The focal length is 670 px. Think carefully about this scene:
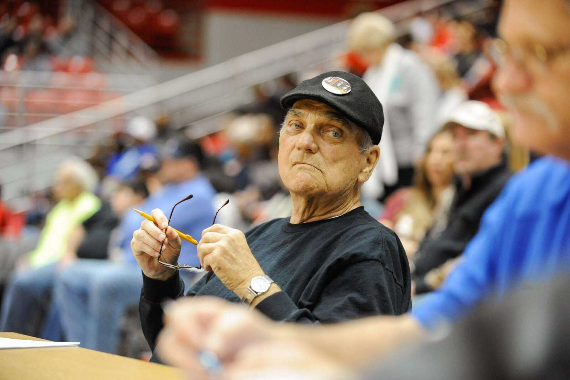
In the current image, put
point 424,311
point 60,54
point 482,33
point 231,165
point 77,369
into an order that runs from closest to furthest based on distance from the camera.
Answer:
1. point 424,311
2. point 77,369
3. point 231,165
4. point 482,33
5. point 60,54

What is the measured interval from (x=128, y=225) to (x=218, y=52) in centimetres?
924

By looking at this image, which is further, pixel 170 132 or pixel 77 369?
pixel 170 132

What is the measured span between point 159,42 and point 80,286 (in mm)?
9214

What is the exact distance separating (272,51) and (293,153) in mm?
8444

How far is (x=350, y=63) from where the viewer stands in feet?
19.0

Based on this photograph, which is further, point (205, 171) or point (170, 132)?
point (170, 132)

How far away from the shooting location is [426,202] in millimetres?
3721

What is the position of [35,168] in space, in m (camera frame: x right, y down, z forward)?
(-2.91, -0.25, 7.89)

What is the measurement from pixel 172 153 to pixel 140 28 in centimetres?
908

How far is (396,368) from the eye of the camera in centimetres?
44

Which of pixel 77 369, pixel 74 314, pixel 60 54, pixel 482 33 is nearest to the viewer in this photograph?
pixel 77 369

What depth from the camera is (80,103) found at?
30.0ft

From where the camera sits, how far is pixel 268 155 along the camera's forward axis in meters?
6.40

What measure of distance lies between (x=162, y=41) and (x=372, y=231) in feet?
39.1

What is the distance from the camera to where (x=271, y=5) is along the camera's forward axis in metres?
13.5

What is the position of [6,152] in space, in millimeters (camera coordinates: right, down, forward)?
(-3204, -436, 7762)

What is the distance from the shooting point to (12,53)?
879cm

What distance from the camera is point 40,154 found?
26.4 feet

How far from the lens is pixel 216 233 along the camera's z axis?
5.12ft

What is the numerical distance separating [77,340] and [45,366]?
3188 millimetres

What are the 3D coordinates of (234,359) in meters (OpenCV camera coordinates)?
(-0.04, 0.15, 0.59)

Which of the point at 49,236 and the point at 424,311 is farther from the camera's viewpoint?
the point at 49,236
